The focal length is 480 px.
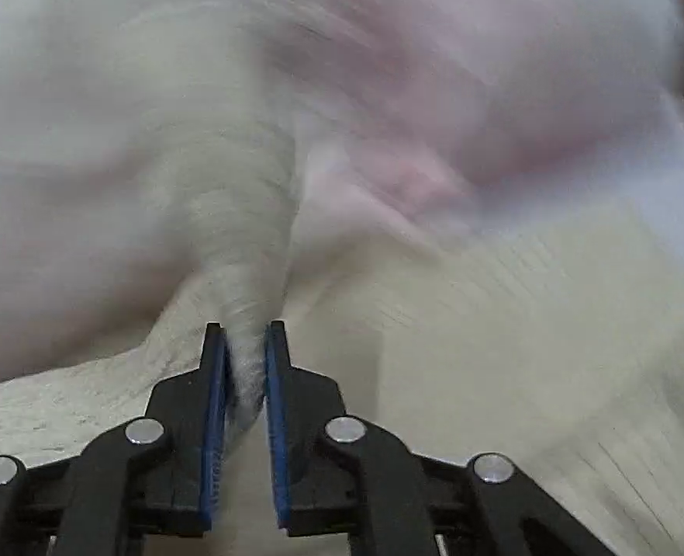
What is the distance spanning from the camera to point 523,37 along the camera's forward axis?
31.1 cm

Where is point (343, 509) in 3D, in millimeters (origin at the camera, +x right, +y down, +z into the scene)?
(2, 38, 73)

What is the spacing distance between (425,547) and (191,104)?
0.221 meters

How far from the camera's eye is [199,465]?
77mm

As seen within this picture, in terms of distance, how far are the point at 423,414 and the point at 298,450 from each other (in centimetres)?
17.4

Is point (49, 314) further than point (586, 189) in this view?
No

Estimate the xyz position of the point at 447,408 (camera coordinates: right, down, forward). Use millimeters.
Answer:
(58, 70, 247)

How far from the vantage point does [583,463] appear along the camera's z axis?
0.705 feet

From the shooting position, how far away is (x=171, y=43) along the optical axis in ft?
0.683

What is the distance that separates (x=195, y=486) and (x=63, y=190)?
19.2 centimetres

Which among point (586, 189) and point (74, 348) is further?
point (586, 189)

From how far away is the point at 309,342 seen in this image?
0.282 metres

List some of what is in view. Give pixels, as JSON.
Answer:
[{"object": "sweater", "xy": [243, 256]}]

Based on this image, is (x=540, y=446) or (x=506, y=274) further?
(x=506, y=274)

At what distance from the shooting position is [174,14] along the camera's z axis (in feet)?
0.676

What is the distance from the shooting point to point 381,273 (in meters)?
0.317

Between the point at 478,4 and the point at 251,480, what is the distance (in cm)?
32.3

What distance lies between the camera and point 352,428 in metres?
0.085
